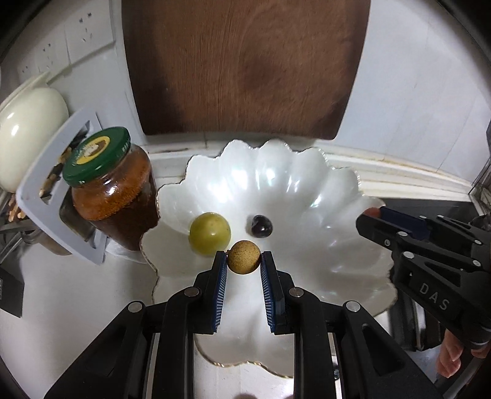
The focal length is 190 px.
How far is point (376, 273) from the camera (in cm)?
17.2
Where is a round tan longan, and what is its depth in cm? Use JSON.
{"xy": [244, 257], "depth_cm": 11.5}
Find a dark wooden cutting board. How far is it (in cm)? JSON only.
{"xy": [245, 67], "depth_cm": 16.2}
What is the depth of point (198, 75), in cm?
16.6
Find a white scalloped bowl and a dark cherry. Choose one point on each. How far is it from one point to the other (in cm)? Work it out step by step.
White scalloped bowl: at (307, 190), depth ≈ 27.5 cm
Dark cherry: at (261, 226), depth ≈ 22.6 cm
Offset in the image plane ≈ 8.9 cm
Depth offset = 27.5 - 22.6 = 4.9 cm
Distance = √(offset in the image plane² + depth offset²) = √(8.9² + 4.9²) = 10.2 cm
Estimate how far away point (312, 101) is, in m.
0.190
